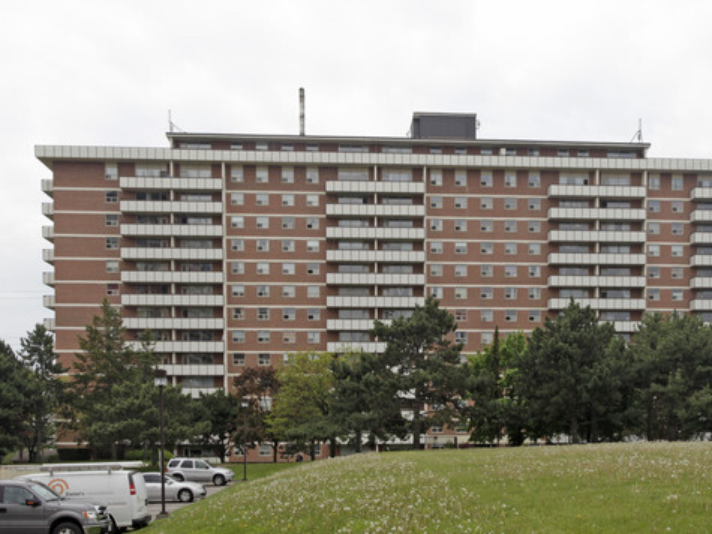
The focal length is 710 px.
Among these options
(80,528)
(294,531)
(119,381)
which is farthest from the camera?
(119,381)

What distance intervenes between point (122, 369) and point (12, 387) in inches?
387

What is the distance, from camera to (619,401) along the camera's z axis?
167ft

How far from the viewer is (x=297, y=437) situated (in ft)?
203

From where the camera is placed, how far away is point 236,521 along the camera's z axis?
16999 mm

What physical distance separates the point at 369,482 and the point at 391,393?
105ft

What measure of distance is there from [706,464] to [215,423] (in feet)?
200

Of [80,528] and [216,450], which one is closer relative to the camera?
[80,528]

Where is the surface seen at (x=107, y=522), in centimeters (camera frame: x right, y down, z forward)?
(-794, 820, 2343)

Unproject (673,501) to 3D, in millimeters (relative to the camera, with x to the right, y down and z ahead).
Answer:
(5561, 4115, 12149)

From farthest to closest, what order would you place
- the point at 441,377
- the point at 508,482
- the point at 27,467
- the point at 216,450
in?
the point at 216,450
the point at 441,377
the point at 27,467
the point at 508,482

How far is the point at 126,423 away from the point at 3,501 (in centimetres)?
3315

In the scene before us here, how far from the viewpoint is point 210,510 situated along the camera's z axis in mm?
21320

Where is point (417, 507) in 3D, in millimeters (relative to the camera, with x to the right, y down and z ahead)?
(1258, 4904, 14461)

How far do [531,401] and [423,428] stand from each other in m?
8.33

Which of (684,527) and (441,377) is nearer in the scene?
(684,527)

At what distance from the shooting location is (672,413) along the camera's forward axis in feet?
175

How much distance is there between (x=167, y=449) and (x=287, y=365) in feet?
46.4

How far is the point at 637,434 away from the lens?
214 feet

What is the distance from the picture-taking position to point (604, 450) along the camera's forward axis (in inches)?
1005

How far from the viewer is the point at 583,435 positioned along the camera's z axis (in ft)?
183

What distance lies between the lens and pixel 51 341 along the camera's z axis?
75076 mm

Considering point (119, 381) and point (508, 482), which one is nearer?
point (508, 482)
